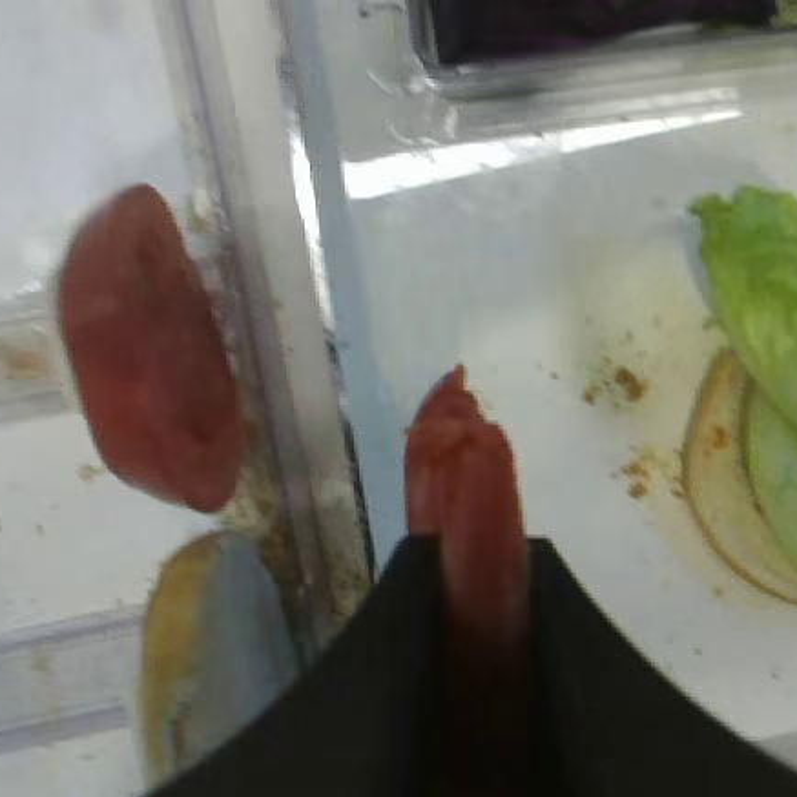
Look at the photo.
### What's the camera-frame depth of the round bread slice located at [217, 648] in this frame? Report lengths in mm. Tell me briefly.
205 mm, roughly.

